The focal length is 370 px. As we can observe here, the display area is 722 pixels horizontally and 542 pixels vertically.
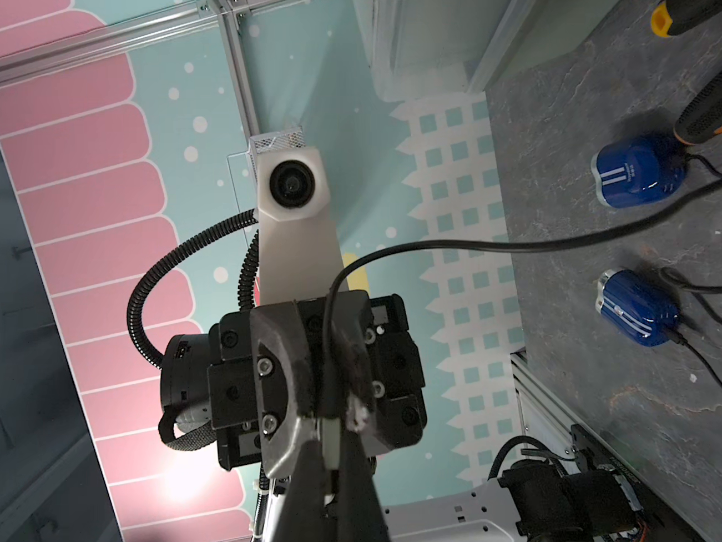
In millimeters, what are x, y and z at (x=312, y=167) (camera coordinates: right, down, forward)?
(-25, -49, 183)

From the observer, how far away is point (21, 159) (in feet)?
2.263

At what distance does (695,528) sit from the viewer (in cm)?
41.2

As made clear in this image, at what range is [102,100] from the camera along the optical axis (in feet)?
2.230

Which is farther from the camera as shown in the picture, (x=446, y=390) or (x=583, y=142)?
(x=446, y=390)

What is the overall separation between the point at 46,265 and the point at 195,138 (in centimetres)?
41.1

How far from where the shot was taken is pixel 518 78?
53.6cm

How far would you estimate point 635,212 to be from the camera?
1.264 ft

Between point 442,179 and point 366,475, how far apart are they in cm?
70.8

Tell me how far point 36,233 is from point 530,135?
93.7 centimetres

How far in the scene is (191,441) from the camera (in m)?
0.224

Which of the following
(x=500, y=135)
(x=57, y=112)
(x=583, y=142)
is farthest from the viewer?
(x=57, y=112)

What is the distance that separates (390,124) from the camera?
2.350 feet

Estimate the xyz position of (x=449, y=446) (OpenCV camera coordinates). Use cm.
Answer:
(18.7, 35.2, 84.2)

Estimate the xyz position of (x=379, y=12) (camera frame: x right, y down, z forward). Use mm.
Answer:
(14, -193, 294)

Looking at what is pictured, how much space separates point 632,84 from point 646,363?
260mm

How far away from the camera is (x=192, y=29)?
65.6cm

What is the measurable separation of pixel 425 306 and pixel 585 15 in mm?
529

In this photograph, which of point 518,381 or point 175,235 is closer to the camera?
point 175,235

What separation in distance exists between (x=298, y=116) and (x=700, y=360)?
64.6 cm

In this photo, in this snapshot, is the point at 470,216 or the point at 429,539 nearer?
the point at 429,539

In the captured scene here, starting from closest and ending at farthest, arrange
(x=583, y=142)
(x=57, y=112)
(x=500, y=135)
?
(x=583, y=142) < (x=500, y=135) < (x=57, y=112)

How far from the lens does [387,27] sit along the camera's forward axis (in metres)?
0.308
